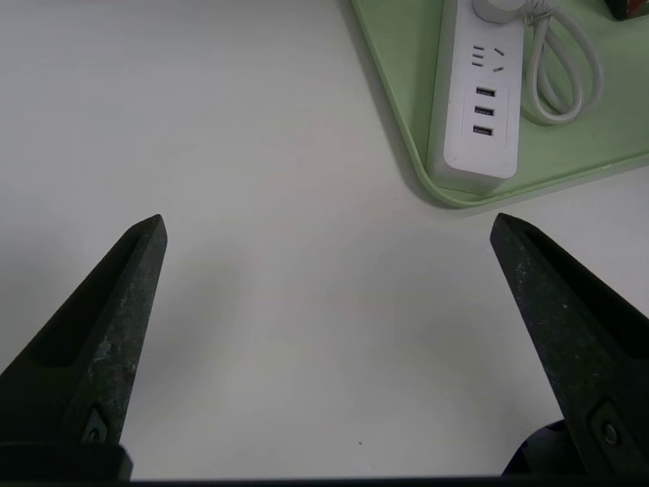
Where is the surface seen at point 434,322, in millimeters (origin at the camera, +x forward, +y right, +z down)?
(287, 70, 51)

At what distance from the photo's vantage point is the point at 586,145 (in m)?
0.328

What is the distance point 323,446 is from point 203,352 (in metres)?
0.091

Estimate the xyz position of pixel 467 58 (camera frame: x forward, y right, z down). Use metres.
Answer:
(0.296, 0.095, -0.123)

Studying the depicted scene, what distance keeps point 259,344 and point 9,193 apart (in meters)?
0.189

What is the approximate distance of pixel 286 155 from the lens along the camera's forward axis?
29.8 cm

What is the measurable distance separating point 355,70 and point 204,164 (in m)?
0.131

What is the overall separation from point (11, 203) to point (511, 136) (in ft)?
1.063

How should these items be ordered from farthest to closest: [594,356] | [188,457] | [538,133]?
1. [538,133]
2. [188,457]
3. [594,356]

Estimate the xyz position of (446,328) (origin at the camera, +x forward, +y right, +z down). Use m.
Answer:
(0.287, 0.078, 0.054)

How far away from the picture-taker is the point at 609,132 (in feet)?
1.092

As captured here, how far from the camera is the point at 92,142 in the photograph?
282 millimetres

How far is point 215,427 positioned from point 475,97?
26.3 cm

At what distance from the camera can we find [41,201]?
0.268 meters

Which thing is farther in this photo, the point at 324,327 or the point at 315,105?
the point at 315,105

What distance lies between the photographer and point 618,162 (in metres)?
0.318

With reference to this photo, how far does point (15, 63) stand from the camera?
286 millimetres

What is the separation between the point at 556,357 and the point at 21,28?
37.5cm

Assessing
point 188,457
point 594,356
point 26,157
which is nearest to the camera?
point 594,356

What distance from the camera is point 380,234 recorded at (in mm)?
295

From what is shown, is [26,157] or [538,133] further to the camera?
[538,133]

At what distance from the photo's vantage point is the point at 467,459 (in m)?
0.271

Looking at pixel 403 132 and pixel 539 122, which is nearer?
pixel 403 132
